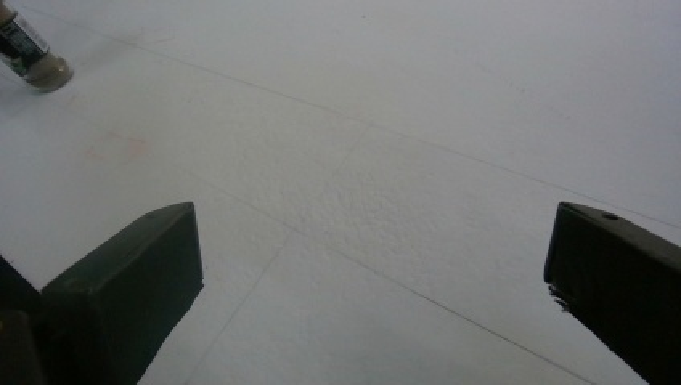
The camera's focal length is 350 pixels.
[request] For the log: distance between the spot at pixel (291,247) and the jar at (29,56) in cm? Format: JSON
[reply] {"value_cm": 30}
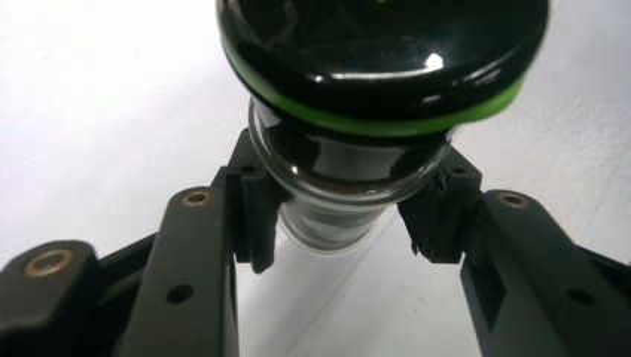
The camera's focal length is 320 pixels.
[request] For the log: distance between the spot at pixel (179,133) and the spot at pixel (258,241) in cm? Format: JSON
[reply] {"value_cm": 13}
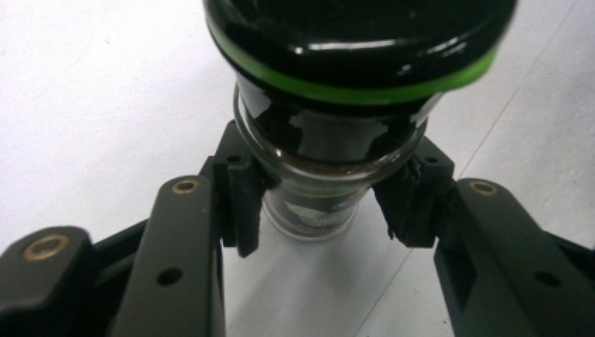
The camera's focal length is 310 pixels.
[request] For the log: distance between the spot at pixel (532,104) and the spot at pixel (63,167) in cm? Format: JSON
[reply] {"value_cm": 24}
